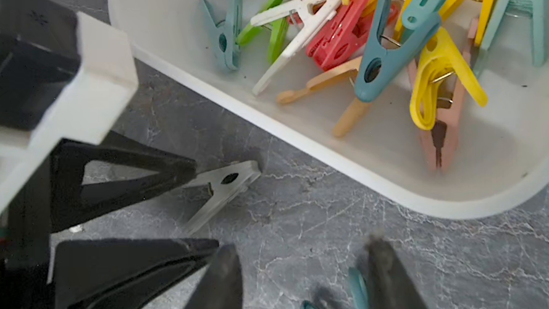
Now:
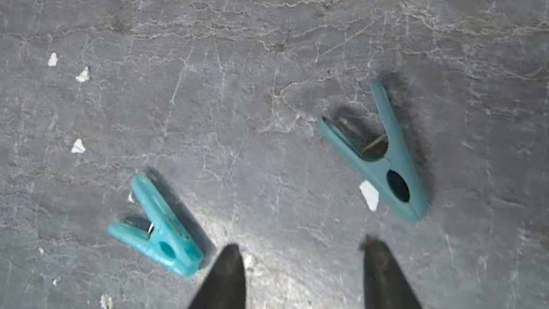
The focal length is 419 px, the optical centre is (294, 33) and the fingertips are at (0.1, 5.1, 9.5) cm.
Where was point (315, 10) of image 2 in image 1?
[300, 185]
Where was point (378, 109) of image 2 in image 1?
[355, 299]
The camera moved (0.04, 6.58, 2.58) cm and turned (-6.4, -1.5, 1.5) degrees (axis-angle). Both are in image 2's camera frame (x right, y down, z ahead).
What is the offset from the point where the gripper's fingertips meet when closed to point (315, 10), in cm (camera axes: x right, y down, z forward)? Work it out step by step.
Same point in image 1: (300, 185)
Lens distortion: small, but non-square pixels can throw off triangulation
Depth ≈ 22.4 cm
Right of the camera = (x − centre x) × depth / focal length = (315 − 294) × 22.4 / 419 = 1.1 cm
Down from the camera = (y − centre y) × depth / focal length = (10 − 33) × 22.4 / 419 = -1.2 cm
From the fingertips = (right, down, depth) − fingertips = (1.1, -1.2, 22.4) − (0.1, 5.1, 9.5) = (1.0, -6.3, 12.9) cm
Between the fingers? no
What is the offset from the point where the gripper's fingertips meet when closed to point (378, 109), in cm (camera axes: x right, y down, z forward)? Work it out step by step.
Same point in image 1: (355, 299)
Lens distortion: small, but non-square pixels can throw off triangulation
Depth ≈ 18.7 cm
Right of the camera ≈ 3.8 cm
Down from the camera ≈ 3.1 cm
From the fingertips = (right, down, depth) − fingertips = (3.8, 3.1, 18.7) − (0.1, 5.1, 9.5) = (3.7, -2.0, 9.2) cm
Between the fingers? no
